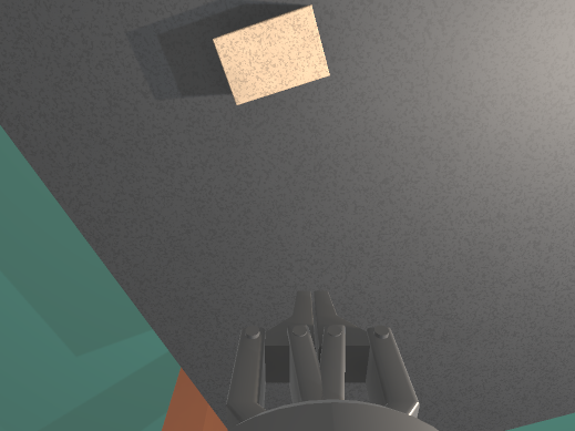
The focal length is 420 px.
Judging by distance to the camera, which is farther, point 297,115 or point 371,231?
point 371,231

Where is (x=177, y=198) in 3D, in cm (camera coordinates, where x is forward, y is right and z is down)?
(52.4, -13.7, -2.1)

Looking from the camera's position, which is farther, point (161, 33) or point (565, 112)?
point (565, 112)

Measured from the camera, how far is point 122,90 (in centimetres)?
46.5

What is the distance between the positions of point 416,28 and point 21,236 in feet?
5.362

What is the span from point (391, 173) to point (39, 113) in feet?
1.365

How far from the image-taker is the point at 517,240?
547 mm

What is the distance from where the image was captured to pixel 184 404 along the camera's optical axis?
1470 mm

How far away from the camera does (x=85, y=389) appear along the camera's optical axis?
1.944 metres

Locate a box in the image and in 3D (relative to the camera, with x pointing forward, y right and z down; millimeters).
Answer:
[273, 54], at (387, -13, -150)

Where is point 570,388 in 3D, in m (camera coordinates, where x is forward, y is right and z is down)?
(0.668, 0.450, 0.275)

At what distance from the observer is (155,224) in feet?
1.775

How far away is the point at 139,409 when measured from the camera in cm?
200.1

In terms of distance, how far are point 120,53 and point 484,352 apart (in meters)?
0.641

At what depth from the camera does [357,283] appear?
22.83 inches

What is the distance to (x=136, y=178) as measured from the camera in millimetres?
513

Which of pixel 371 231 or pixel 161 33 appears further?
pixel 371 231

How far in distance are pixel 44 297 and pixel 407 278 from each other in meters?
1.630
